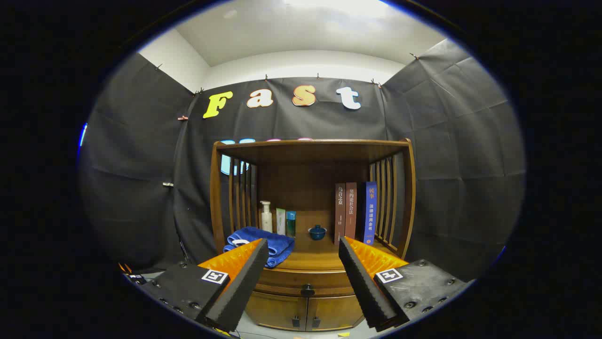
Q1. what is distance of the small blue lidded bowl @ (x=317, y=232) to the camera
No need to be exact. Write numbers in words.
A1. twenty-two inches

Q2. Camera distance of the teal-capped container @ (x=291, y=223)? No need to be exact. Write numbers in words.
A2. twenty-three inches

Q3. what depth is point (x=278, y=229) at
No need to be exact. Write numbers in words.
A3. twenty-three inches

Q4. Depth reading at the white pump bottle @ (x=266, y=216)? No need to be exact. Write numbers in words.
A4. twenty-three inches

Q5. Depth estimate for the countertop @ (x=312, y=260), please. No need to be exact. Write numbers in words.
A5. fifteen inches

